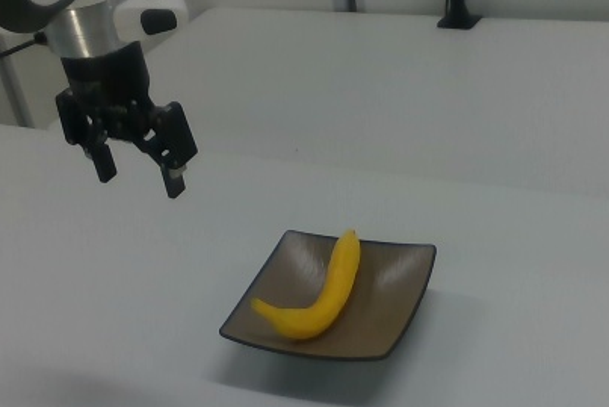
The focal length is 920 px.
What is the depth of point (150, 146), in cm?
90.1
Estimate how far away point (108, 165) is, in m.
0.98
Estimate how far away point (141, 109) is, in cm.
88.3
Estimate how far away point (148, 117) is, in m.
0.89
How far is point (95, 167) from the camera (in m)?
0.97
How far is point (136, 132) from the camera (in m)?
0.90
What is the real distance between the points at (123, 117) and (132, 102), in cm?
2.4
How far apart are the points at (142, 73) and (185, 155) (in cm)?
8.8
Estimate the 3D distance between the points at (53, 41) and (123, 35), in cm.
6.4
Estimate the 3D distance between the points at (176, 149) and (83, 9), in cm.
15.7
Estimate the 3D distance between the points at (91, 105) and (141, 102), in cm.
4.7
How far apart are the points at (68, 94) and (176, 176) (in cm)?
13.8
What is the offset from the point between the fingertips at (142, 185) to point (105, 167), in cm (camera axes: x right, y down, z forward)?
-4.2, -1.9, 0.9
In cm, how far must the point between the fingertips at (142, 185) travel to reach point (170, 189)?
5.0
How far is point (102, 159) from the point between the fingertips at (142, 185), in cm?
5.1
